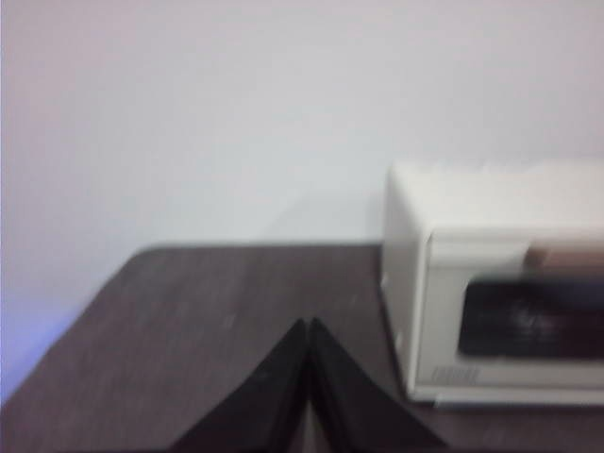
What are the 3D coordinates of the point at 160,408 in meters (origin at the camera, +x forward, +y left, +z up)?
(0.446, 0.153, -0.187)

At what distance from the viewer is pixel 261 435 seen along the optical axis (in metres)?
0.07

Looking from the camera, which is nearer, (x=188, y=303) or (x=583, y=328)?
(x=583, y=328)

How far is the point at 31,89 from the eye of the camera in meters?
0.69

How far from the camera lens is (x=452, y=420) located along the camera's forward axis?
0.42 meters

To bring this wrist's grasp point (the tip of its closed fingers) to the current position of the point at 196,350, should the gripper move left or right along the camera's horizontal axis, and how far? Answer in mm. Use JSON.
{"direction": "left", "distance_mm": 139}

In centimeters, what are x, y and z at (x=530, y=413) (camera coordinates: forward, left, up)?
(42.5, -21.9, -18.4)

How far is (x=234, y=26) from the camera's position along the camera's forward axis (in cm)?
66.0

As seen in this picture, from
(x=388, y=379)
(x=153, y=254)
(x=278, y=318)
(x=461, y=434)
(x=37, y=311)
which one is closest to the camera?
(x=461, y=434)

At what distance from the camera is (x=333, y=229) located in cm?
79.1

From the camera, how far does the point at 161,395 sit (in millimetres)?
461

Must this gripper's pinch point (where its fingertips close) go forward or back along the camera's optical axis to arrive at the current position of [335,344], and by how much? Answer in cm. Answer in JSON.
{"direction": "back", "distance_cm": 2.3}

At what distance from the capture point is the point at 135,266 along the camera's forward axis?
0.74 meters

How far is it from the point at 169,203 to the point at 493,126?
1.866 ft

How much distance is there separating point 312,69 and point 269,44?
0.08 meters

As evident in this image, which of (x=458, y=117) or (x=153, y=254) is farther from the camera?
(x=153, y=254)

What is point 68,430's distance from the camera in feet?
1.38

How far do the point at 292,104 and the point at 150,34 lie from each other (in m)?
0.24

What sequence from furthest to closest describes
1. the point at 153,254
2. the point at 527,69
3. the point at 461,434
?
the point at 153,254 > the point at 527,69 > the point at 461,434

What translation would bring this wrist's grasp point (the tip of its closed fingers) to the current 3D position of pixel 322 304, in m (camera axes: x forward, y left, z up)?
(0.496, -0.018, -0.082)

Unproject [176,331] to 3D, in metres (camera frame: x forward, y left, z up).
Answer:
(0.566, 0.175, -0.138)

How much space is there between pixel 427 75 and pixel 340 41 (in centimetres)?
14.7

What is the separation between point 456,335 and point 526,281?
7.4 centimetres

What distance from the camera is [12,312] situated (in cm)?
83.3

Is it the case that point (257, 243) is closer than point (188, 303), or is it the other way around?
point (188, 303)

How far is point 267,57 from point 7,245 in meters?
0.58

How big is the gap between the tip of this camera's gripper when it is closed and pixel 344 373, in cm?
3.6
